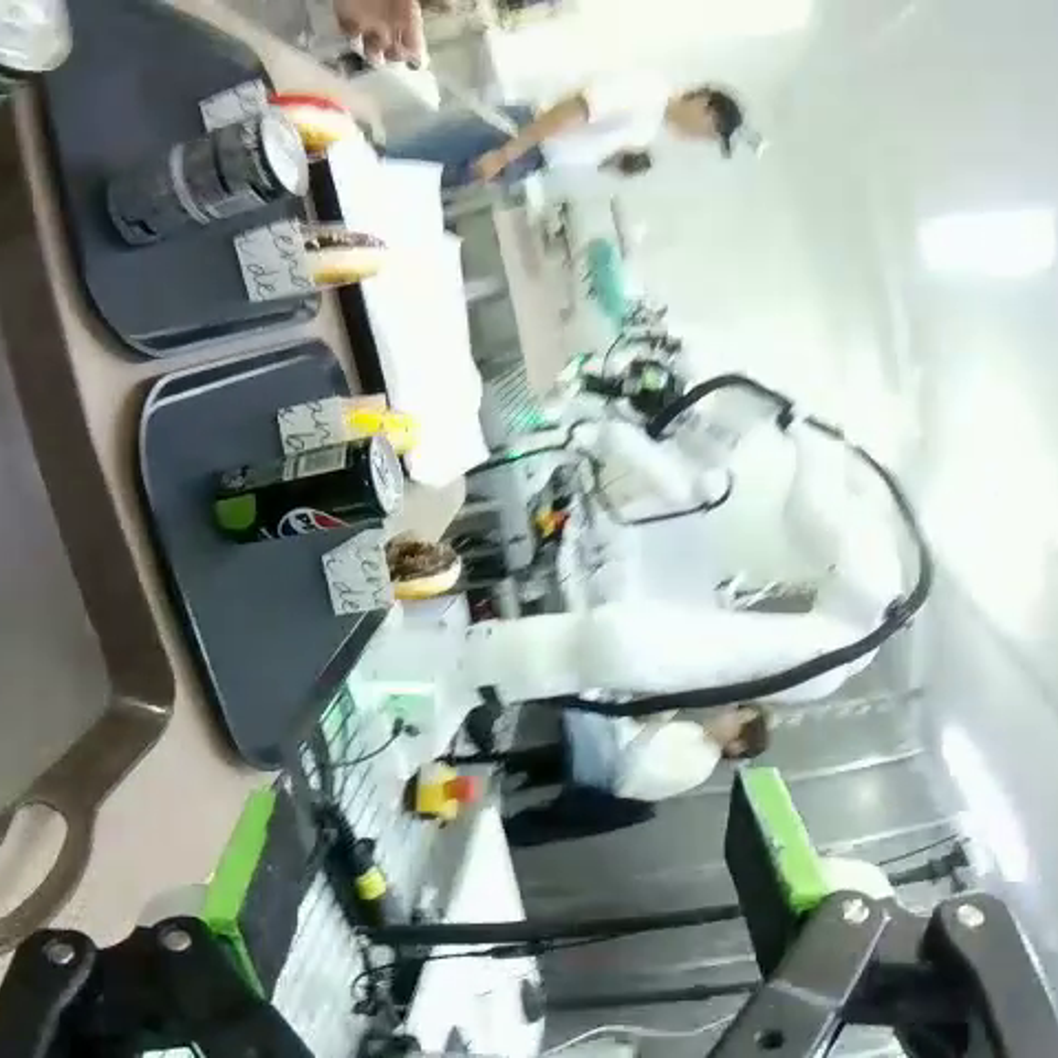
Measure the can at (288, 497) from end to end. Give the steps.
Physical size ≈ 12.5 cm
Opposite edges: (214, 513), (401, 473)
Size in the image = √((401 − 214)² + (513 − 473)²) = 191 px
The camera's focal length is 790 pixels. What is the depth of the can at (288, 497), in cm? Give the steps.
Distance from the camera = focal length × physical size ÷ size in the image = 790 × 12.5 ÷ 191 = 51.7 cm
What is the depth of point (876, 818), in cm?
337.3
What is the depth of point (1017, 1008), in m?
0.062
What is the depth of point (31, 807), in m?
0.299
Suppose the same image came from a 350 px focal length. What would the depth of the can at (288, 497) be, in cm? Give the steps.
Distance from the camera = focal length × physical size ÷ size in the image = 350 × 12.5 ÷ 191 = 22.9 cm
